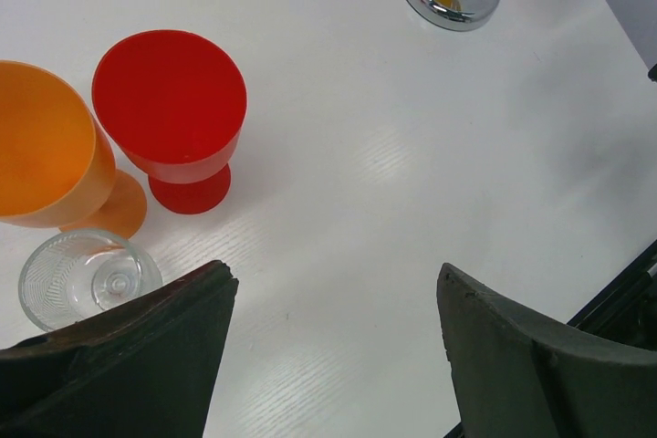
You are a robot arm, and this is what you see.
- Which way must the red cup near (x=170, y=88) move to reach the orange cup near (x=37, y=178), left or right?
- left
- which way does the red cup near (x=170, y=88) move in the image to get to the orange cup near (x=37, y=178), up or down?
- down
